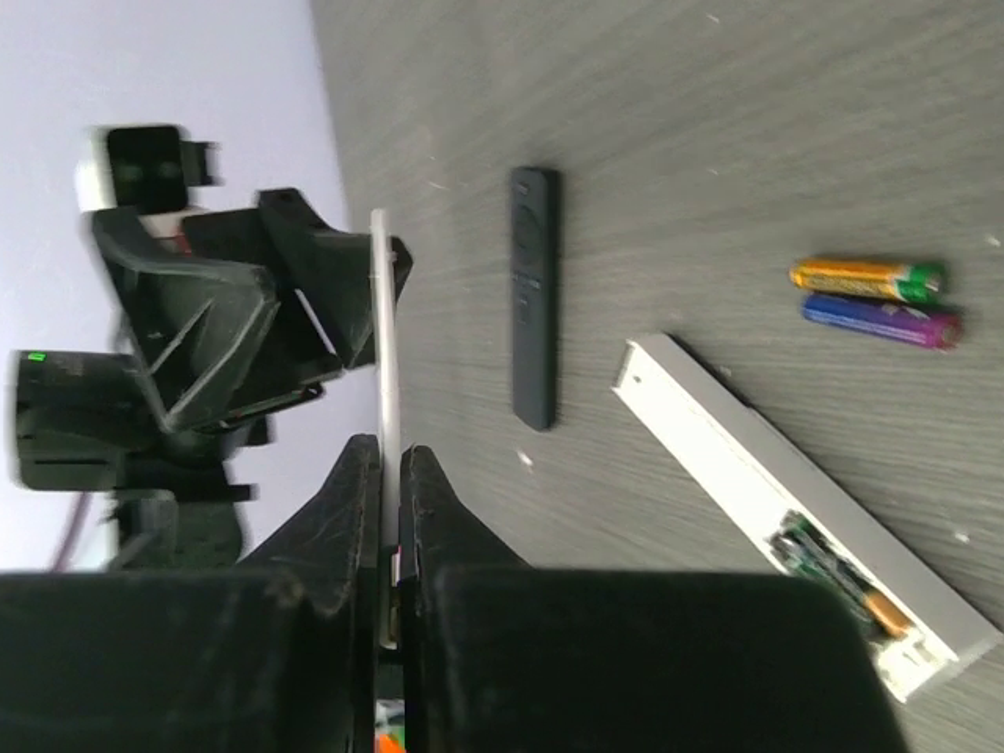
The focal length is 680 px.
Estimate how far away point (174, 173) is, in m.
0.331
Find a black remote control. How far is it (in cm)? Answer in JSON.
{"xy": [535, 184], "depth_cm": 35.3}
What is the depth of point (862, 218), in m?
0.207
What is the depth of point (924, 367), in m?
0.199
